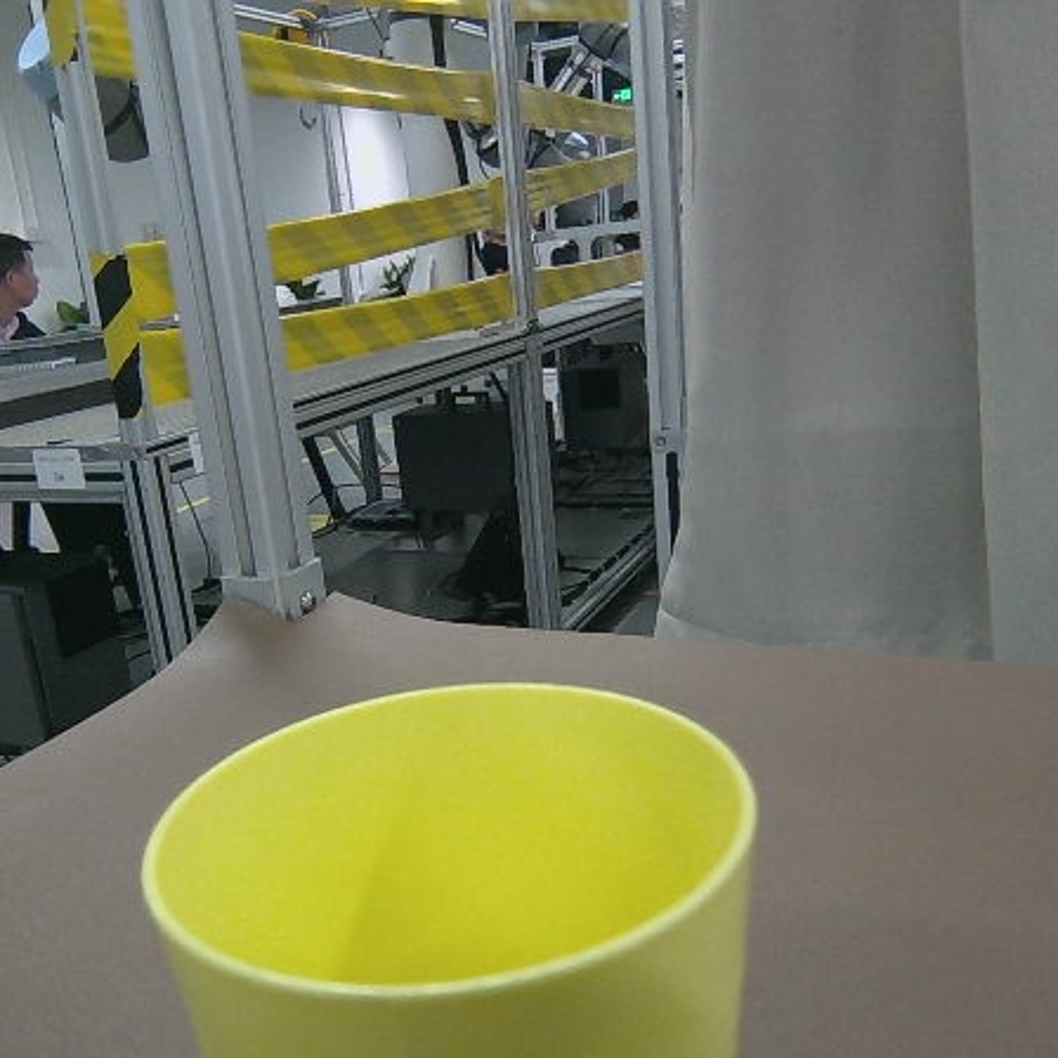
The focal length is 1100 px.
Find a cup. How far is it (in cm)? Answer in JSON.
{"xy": [452, 910], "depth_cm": 18.9}
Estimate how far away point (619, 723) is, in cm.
17.1
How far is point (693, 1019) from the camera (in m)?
0.127
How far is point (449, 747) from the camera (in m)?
0.188
